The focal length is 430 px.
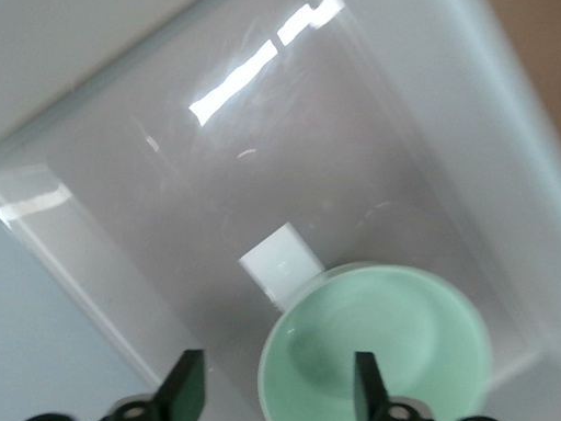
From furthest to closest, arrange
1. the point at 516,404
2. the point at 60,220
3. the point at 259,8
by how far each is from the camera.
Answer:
1. the point at 516,404
2. the point at 60,220
3. the point at 259,8

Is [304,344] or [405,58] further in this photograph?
[304,344]

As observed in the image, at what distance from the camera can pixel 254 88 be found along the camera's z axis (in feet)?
0.757

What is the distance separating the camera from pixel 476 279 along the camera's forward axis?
253 millimetres

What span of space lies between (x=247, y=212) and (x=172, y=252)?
0.161 ft

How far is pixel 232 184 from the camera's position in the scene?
9.49 inches

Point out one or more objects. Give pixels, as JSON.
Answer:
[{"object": "smooth green bowl", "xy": [384, 364]}]

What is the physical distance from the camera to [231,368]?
10.31 inches

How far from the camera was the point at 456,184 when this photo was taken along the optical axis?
9.51 inches

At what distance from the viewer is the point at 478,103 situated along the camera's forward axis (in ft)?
0.765

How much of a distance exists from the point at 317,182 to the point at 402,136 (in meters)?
0.055

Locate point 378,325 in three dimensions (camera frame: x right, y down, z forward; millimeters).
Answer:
(60, 70, 255)

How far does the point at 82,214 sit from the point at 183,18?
0.120 metres

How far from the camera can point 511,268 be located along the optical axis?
252 mm

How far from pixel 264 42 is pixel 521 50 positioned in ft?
0.470

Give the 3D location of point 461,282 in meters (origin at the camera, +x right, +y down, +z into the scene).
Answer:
(0.111, 0.044, 0.253)

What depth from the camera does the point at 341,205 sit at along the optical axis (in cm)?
24.3
